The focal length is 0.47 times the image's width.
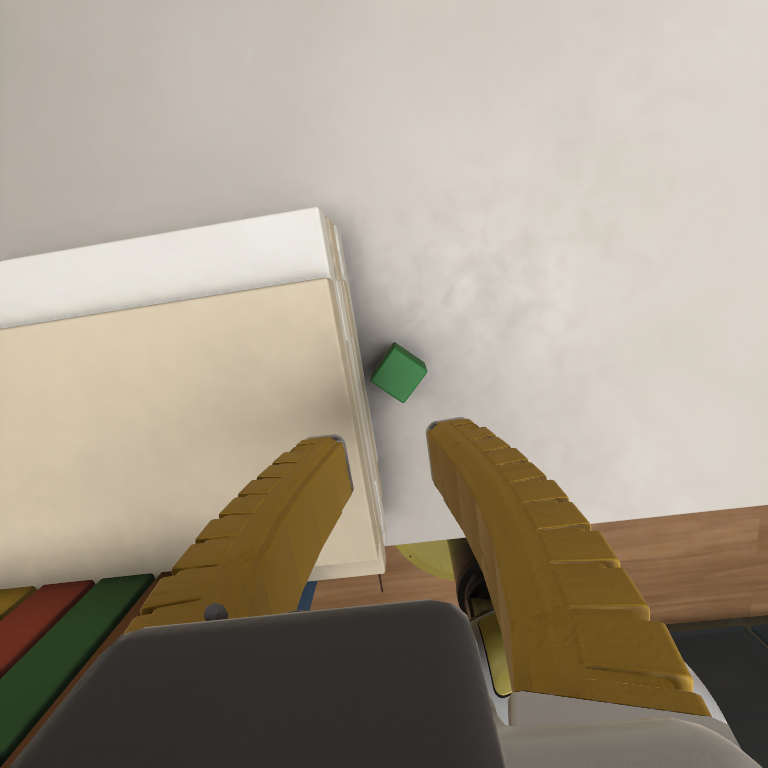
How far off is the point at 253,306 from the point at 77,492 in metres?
0.18

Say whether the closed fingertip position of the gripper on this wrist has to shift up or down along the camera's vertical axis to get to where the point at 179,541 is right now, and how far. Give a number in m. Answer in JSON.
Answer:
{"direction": "down", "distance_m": 0.075}

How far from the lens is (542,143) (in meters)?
0.29

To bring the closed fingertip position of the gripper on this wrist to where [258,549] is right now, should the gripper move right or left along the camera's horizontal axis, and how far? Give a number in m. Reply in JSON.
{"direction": "left", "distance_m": 0.034}

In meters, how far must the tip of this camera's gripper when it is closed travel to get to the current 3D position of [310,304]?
0.11

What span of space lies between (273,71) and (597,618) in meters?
0.37

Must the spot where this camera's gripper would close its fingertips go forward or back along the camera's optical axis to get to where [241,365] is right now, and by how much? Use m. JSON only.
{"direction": "forward", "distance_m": 0.065}

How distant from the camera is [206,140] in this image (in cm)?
29.8

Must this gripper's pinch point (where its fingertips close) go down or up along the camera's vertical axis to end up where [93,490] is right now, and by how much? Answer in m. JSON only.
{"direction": "down", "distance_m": 0.038}

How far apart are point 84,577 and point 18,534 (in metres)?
0.05

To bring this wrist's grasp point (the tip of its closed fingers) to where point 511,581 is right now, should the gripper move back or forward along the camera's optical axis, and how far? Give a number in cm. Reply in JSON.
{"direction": "back", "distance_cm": 9.1}

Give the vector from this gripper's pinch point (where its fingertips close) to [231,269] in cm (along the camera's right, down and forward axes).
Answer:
(-9.3, -10.2, 6.2)

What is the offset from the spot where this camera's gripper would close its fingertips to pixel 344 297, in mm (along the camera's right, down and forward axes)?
(-30, -95, 108)

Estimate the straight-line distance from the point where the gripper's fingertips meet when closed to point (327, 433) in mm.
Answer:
83

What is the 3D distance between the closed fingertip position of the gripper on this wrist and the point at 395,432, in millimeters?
187

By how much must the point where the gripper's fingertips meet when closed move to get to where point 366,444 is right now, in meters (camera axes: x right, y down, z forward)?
(-0.015, 0.012, 0.118)

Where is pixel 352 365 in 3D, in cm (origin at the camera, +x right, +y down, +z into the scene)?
(-2.2, -1.3, 26.7)

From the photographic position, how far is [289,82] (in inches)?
11.27

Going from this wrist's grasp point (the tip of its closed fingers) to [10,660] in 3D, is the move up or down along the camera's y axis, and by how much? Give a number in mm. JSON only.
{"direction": "down", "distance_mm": 122}

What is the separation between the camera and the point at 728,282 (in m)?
0.31
